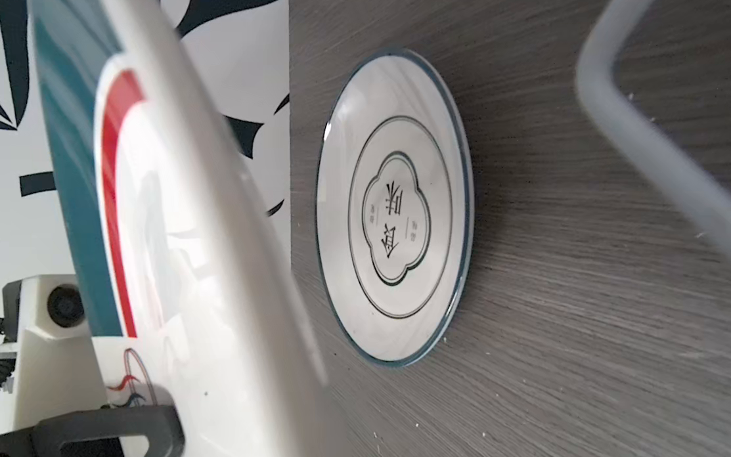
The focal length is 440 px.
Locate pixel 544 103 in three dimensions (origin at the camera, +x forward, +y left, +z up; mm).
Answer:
(226, -82, 53)

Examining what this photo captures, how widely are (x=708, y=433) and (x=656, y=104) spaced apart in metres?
0.113

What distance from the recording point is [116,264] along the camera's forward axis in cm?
17.4

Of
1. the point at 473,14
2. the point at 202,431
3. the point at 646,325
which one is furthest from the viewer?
the point at 473,14

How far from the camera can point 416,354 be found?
0.271 meters

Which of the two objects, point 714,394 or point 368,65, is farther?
point 368,65

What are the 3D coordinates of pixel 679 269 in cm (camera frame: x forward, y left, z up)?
(17.2, -11.3, -1.5)

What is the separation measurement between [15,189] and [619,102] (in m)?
0.551

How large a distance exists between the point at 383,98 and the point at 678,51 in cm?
16.0

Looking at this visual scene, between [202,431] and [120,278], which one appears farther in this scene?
[120,278]

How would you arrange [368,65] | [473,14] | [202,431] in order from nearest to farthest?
[202,431] → [473,14] → [368,65]

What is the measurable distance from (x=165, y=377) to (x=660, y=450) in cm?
19.3

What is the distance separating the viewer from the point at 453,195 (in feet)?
0.813

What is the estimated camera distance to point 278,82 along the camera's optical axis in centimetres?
59.5

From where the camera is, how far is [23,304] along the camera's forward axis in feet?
0.642

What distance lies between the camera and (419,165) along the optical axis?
0.284 metres

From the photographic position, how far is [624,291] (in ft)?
0.622

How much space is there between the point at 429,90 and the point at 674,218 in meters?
0.132

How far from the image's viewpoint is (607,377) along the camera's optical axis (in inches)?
7.64

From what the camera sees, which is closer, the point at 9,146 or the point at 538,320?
the point at 538,320

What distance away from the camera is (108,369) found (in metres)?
0.182

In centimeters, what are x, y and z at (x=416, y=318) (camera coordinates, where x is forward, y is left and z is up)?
(27.7, -3.0, -5.4)

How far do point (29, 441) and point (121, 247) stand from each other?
0.093 m
